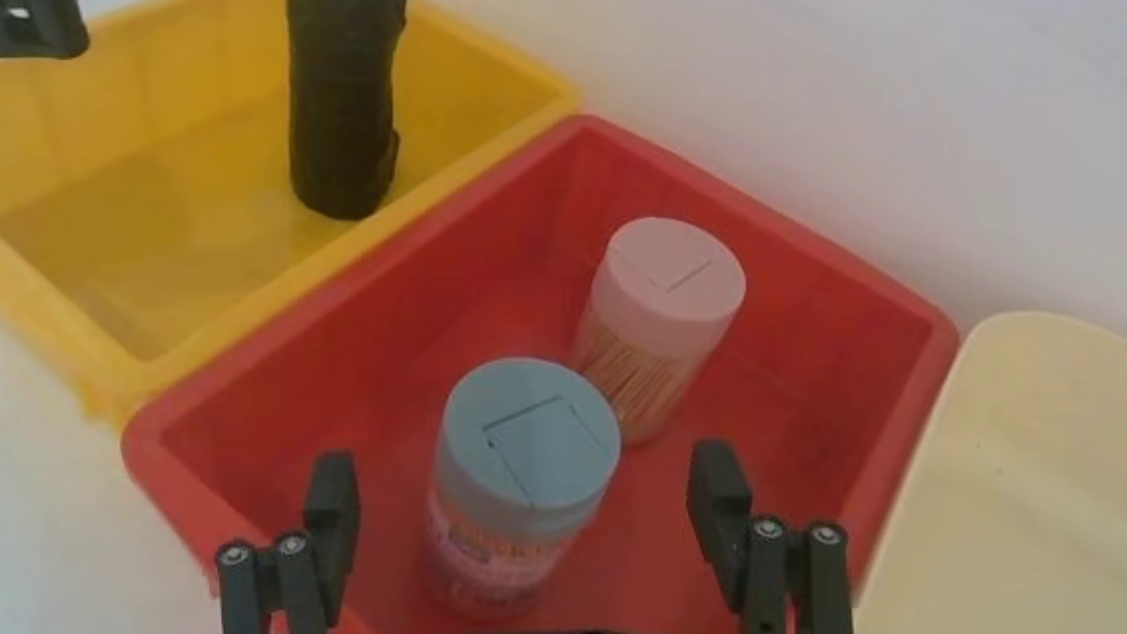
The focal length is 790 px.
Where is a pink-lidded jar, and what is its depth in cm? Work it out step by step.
Pixel: (657, 310)
Edge pixels: (592, 286), (703, 361)
Span in pixels = √((703 − 592)² + (361 − 286)²) = 134 px
Actual span ≈ 4.6 cm
Distance = focal length × actual span ÷ span in pixels = 790 × 4.6 ÷ 134 = 27.1 cm
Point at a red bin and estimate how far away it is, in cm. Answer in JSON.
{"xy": [790, 343], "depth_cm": 33.1}
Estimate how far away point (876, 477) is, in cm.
23.6
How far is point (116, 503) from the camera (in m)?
0.268
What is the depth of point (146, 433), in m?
0.209
